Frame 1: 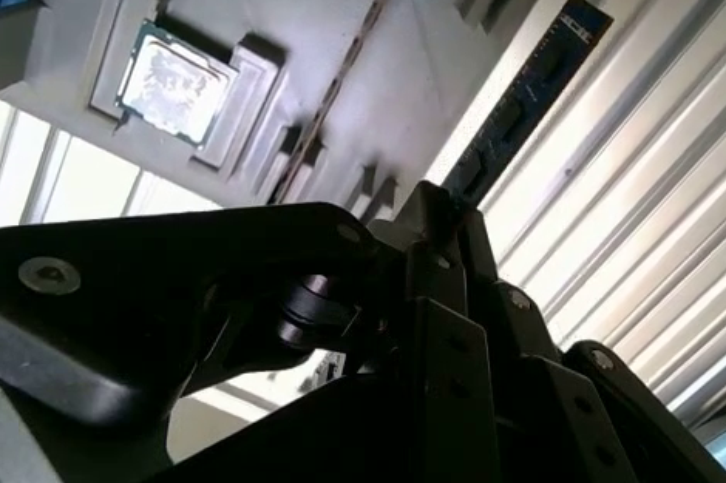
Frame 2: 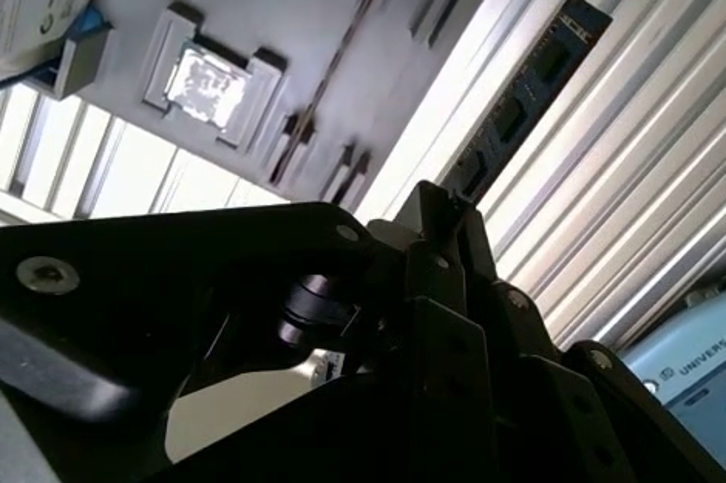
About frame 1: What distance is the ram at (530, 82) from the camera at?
0.138 metres
